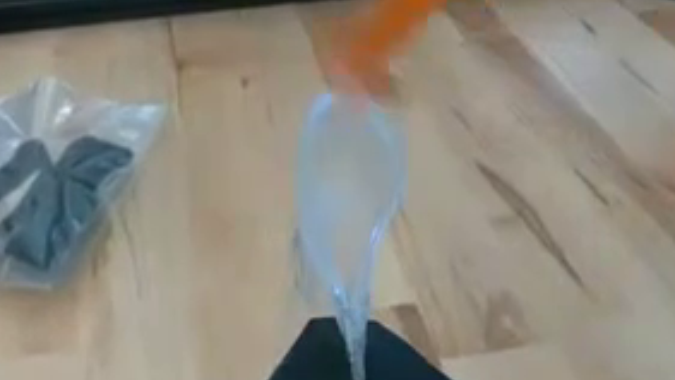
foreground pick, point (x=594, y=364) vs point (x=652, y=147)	point (x=594, y=364)
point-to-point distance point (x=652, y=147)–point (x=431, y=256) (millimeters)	148
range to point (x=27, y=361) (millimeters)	290
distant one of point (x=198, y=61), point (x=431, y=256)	point (x=198, y=61)
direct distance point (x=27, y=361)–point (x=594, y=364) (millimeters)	214
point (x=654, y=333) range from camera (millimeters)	304
